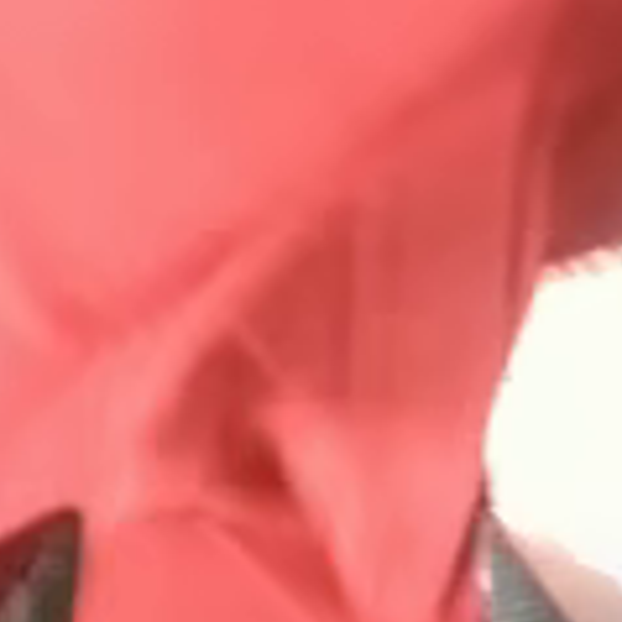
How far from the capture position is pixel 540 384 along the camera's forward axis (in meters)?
0.213

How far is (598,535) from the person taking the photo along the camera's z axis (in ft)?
0.713

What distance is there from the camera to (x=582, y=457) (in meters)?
0.214

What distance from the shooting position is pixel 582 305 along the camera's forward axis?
0.202 metres

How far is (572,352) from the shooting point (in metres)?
0.207

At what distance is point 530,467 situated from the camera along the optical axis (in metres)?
0.220
